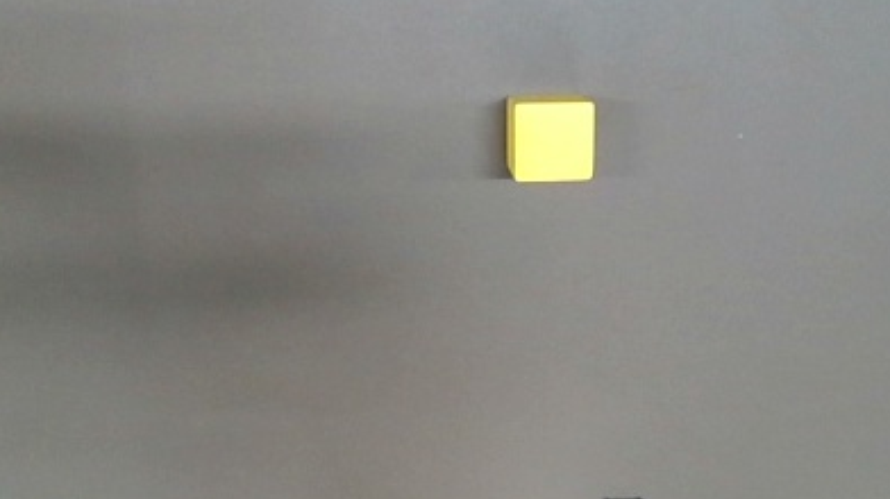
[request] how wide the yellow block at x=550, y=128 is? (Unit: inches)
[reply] Something like 2.1 in.
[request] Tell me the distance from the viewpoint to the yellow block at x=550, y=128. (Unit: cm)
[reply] It's roughly 54.4 cm from the lens.
